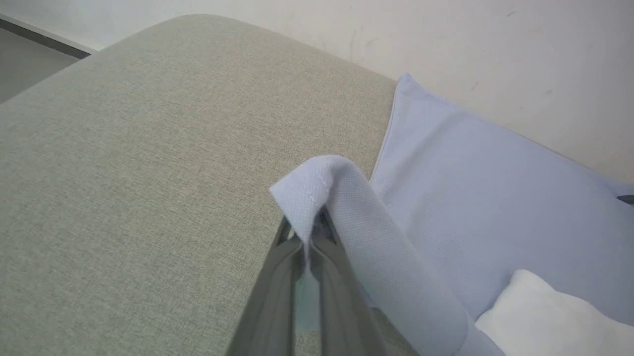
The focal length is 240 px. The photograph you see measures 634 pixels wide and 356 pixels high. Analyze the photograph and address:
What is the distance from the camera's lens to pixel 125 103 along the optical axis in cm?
23.8

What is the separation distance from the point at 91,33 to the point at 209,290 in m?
1.04

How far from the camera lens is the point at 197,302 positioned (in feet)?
0.50

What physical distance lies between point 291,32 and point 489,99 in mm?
461

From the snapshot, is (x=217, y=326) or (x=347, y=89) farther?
(x=347, y=89)

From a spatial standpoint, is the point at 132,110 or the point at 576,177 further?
the point at 576,177

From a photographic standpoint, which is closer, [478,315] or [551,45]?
[478,315]

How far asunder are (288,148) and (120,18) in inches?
32.47

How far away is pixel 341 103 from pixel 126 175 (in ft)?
0.76

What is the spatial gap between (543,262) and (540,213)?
6.5 cm

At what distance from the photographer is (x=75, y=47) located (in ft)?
2.74

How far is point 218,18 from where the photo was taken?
424 millimetres

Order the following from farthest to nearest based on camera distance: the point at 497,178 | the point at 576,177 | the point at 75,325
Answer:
the point at 576,177 > the point at 497,178 > the point at 75,325

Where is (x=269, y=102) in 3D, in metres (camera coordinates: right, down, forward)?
(-0.052, -0.078, 0.275)

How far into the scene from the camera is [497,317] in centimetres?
16.7

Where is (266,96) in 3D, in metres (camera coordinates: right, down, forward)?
(-0.056, -0.087, 0.282)

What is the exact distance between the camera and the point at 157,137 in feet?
0.71

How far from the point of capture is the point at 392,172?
242 millimetres

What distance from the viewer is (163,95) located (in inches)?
9.97

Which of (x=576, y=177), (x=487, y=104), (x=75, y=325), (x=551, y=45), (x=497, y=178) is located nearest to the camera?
(x=75, y=325)

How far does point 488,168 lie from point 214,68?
13.89 inches

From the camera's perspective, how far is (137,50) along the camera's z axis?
306 mm

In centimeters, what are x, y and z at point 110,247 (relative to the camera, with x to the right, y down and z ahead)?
(-13.7, 5.1, 15.9)
